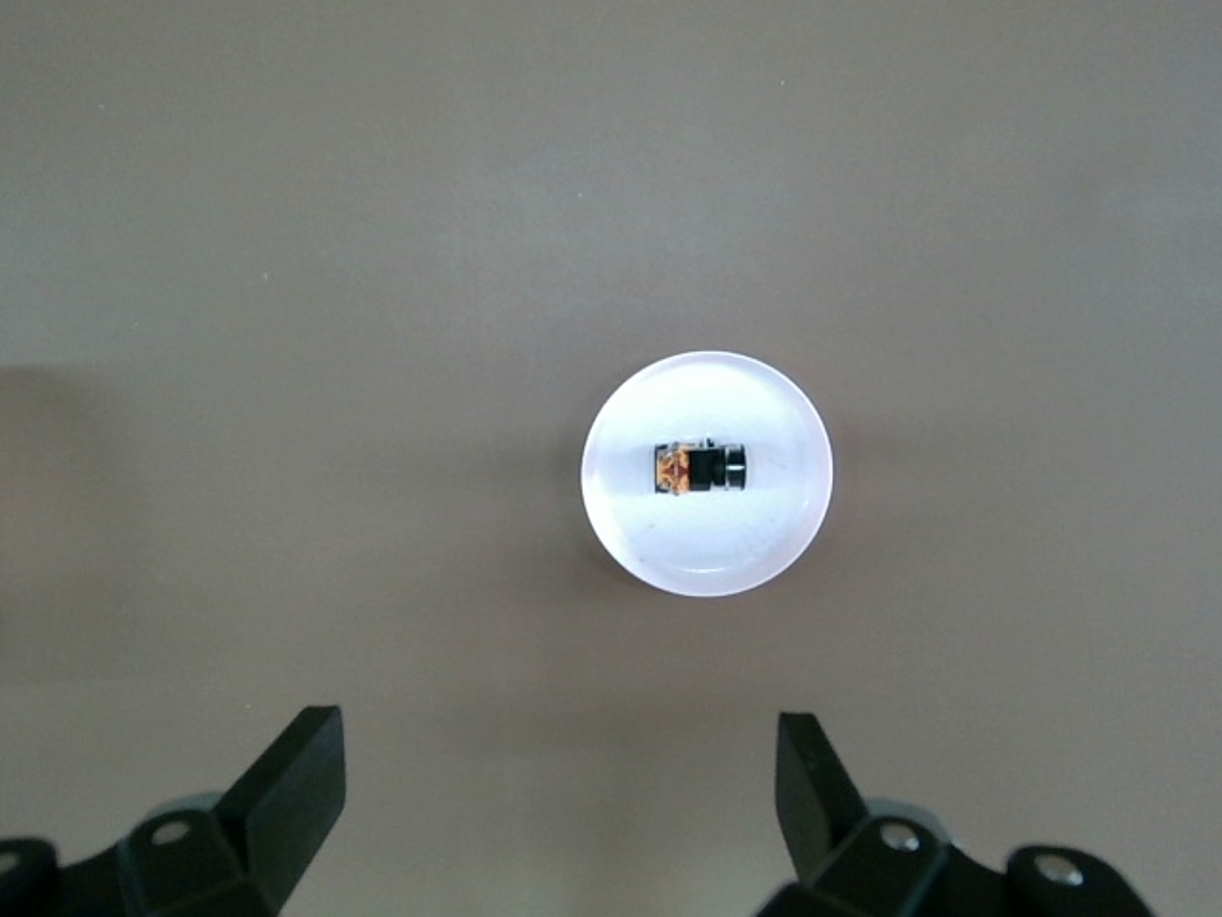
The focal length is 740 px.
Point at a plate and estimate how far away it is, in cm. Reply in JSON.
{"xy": [718, 543], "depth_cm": 57.0}
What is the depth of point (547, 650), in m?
0.59
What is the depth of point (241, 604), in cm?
59.4
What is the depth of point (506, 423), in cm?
56.2
